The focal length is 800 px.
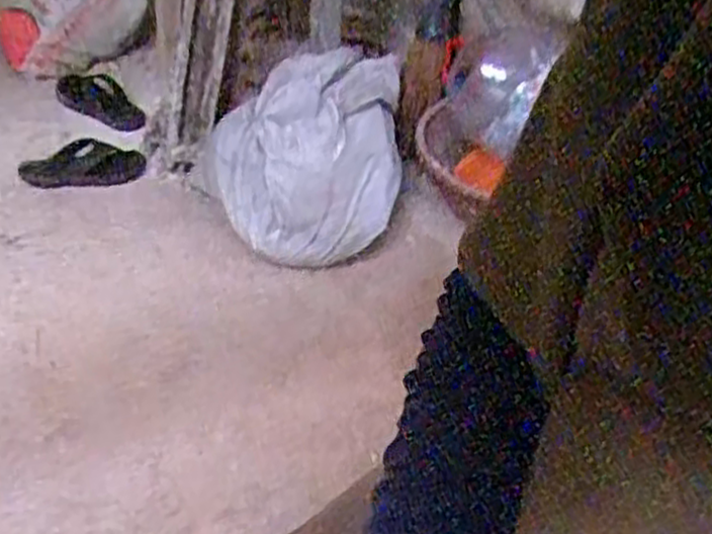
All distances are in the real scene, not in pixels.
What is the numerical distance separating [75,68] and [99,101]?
0.362 ft

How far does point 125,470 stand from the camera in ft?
3.925

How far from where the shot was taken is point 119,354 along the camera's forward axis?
1.340 meters

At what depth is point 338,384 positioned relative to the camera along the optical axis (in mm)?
1365

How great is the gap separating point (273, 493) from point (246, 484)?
0.143 feet

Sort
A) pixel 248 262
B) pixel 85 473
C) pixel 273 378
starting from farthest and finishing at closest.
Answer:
pixel 248 262 > pixel 273 378 > pixel 85 473

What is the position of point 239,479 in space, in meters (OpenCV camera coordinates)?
(-0.178, 0.324, 1.219)

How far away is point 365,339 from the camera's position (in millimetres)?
1444

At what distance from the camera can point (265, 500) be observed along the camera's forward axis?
1202 millimetres

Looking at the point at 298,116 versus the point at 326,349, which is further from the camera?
the point at 298,116

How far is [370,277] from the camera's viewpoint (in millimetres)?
1557

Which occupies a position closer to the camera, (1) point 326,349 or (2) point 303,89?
(1) point 326,349

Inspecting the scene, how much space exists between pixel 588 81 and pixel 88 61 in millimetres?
1884

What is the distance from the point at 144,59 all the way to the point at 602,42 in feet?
6.512

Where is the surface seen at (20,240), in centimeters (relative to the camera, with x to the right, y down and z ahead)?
(-66.9, -5.3, 157.7)

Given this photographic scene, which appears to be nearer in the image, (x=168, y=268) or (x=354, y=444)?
(x=354, y=444)

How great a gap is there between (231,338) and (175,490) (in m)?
0.315

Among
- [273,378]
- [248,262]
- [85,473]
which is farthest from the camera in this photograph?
[248,262]

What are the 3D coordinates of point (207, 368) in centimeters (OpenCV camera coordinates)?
(-25.3, 17.4, 136.4)

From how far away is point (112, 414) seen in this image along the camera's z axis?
126.4cm

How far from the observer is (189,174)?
5.718 feet

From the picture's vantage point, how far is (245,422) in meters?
1.297

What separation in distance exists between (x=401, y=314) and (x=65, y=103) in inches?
42.54
